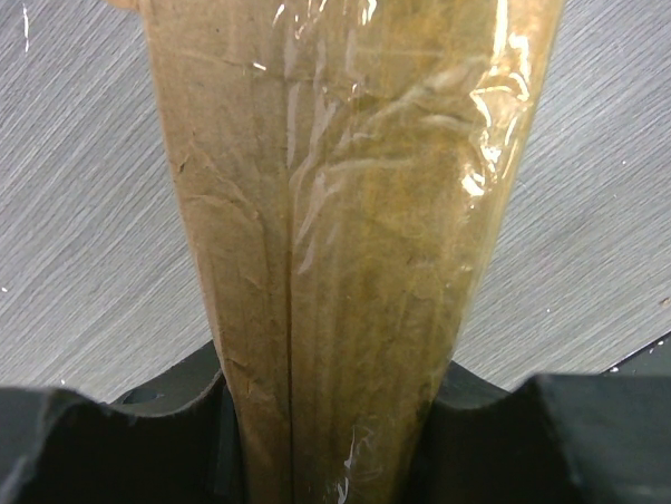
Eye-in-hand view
camera to the brown cardboard box seen at (x=242, y=269) distance pls About 0.069 m.
What's the distance from my viewpoint to the spot at (x=287, y=322)? Estimated at 0.070 m.
Determine whether the spot at (x=27, y=466) is located at a distance greater than 0.08 m from the camera. no
Estimate depth: the spot at (x=618, y=6). About 0.221 m from the camera.
Estimate how far from the lens the spot at (x=262, y=133) is. I'd say 0.061 m.
Which of the spot at (x=537, y=306) and the spot at (x=580, y=40) is the camera farther from? My answer is the spot at (x=537, y=306).
